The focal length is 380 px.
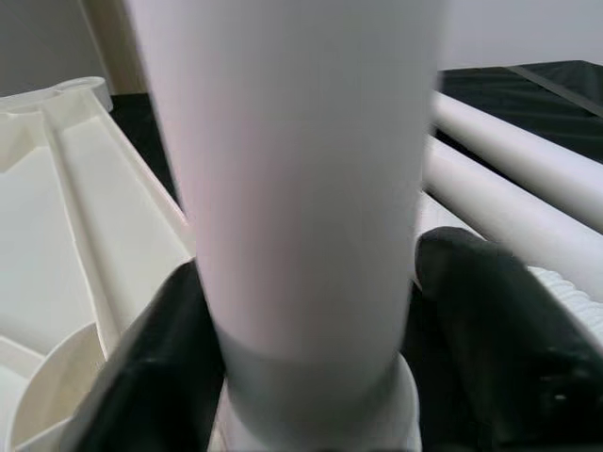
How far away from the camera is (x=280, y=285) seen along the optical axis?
5.4cm

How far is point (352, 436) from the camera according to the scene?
7.0cm

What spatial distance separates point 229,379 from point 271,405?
0.034 feet

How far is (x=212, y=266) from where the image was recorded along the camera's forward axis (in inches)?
2.29

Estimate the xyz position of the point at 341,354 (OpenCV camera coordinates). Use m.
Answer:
(0.006, 0.021, 0.059)

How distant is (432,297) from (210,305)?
4.7 centimetres

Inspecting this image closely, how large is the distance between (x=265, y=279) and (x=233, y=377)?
0.027 m

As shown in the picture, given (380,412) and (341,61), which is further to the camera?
(380,412)

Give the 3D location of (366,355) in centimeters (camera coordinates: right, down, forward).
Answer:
(1.0, 2.2, 6.1)

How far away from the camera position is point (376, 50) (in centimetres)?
4.7

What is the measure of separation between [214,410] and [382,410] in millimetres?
30

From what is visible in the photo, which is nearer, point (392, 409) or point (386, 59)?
point (386, 59)

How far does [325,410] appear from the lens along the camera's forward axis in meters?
0.065

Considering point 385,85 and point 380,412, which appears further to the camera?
point 380,412

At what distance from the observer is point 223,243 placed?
5.5 cm

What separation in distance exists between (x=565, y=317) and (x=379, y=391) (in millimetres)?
33

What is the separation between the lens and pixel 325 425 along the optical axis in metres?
0.067

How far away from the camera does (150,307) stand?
0.067 m

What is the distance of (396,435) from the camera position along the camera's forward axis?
0.073 m

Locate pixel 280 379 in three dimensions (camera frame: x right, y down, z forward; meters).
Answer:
(-0.003, 0.026, 0.063)
